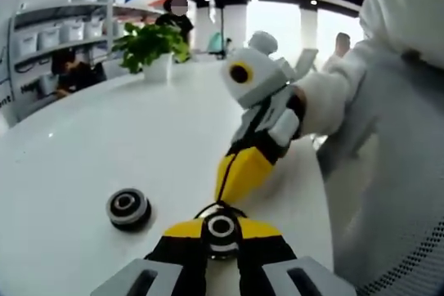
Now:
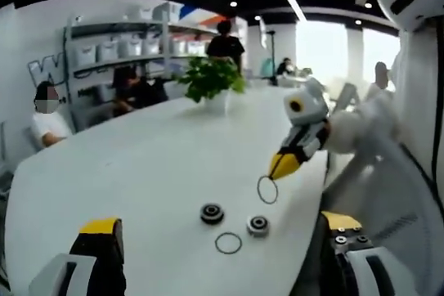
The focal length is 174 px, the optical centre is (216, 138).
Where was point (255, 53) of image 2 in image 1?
[203, 32]
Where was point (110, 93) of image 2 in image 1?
[52, 84]
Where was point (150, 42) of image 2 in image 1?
[94, 24]
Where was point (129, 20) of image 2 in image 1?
[73, 2]
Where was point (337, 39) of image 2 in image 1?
[290, 18]
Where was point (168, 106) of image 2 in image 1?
[104, 84]
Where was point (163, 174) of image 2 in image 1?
[75, 153]
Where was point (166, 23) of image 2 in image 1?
[111, 4]
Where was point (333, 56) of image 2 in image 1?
[285, 35]
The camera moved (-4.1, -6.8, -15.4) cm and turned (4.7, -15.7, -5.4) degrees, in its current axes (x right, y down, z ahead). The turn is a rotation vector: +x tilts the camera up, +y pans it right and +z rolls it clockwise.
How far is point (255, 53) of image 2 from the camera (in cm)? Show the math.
Same point in image 1: (203, 32)
Lens distortion: too large to triangulate
Depth by eye ≈ 480.4 cm
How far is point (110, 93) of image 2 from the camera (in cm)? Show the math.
Same point in image 1: (52, 84)
Lens distortion: too large to triangulate
Depth by eye ≈ 194.1 cm
